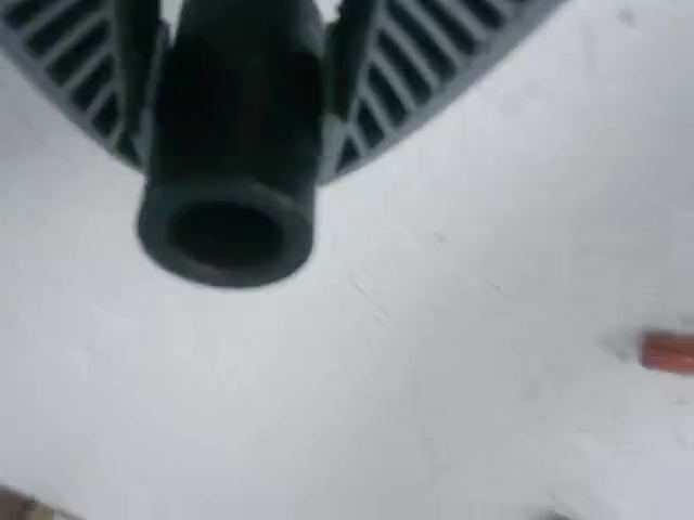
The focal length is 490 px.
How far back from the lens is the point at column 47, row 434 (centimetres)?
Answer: I'd say 22.0 centimetres.
